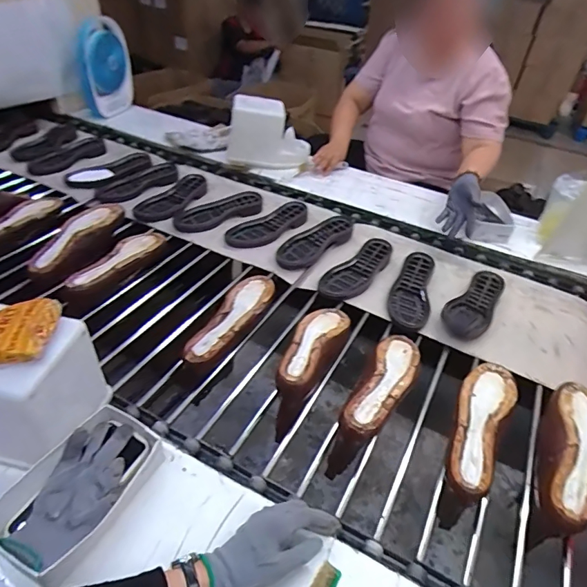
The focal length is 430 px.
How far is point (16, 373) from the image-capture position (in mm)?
493

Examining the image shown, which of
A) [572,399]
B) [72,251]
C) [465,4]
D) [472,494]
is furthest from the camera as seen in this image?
[465,4]

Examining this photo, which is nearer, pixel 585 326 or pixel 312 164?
pixel 585 326

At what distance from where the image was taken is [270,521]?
49.3cm

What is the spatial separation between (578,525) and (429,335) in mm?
399

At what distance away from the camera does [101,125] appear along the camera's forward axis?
155.9 cm

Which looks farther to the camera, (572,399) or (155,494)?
(572,399)

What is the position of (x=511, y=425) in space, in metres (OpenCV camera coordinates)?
(0.441, 0.266, 0.868)

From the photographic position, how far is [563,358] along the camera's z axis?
87.2 cm

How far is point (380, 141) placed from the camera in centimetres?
145.1

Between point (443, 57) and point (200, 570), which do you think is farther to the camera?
point (443, 57)

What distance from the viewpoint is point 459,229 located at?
1094 millimetres

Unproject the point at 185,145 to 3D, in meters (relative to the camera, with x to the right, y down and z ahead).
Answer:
(-0.377, -0.517, 1.495)

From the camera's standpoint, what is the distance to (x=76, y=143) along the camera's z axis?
145.3 cm

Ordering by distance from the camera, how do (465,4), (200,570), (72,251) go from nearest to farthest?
1. (200,570)
2. (72,251)
3. (465,4)

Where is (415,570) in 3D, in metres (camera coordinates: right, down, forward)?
(0.155, 0.352, 0.546)

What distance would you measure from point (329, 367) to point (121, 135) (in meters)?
1.238

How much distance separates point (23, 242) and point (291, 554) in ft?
2.927

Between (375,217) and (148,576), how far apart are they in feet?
3.392

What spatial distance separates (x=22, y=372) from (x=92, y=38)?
153.2 centimetres

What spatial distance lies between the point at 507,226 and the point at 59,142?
142.1 centimetres

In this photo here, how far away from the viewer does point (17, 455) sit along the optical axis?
1.877ft

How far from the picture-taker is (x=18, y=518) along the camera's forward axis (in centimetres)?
51.1
